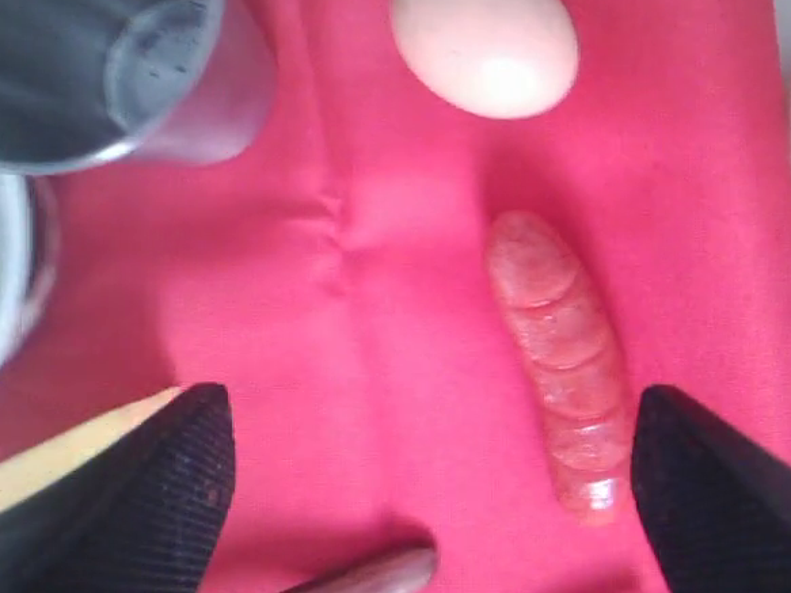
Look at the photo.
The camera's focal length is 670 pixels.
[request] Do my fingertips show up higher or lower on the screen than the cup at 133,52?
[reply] lower
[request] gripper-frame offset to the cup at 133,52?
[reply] left by 3.9 inches, then up by 2.2 inches, then forward by 5.1 inches
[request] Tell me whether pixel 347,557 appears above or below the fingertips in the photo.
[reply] below
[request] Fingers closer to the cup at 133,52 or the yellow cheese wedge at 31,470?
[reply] yellow cheese wedge
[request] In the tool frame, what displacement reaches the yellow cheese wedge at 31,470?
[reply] left by 4.4 inches, then down by 1.9 inches, then forward by 2.1 inches
